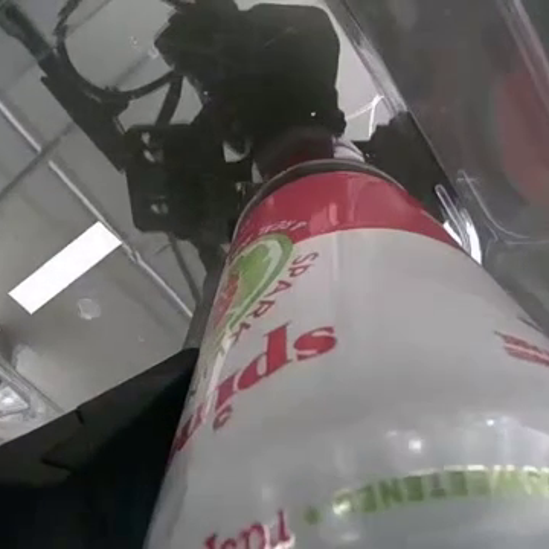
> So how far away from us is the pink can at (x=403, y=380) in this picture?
5.4 cm
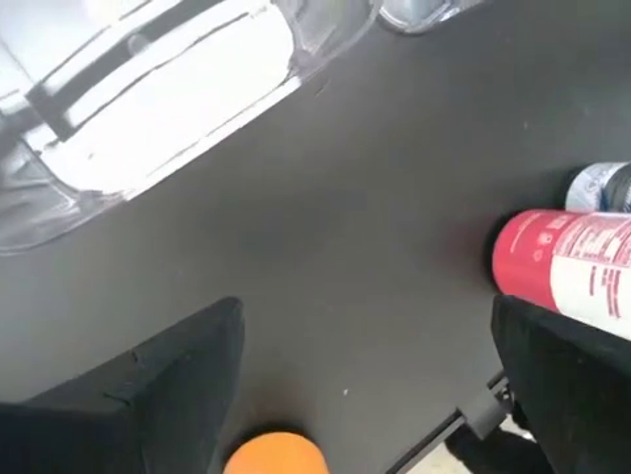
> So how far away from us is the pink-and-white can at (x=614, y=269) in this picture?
19.8 cm
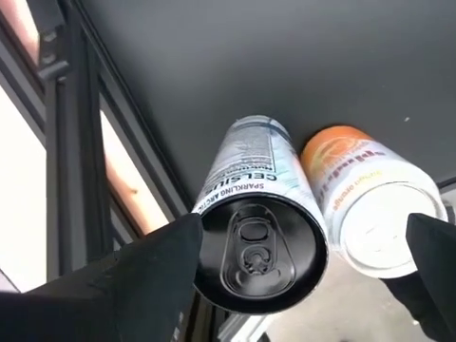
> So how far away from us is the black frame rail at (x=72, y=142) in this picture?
16.7 cm
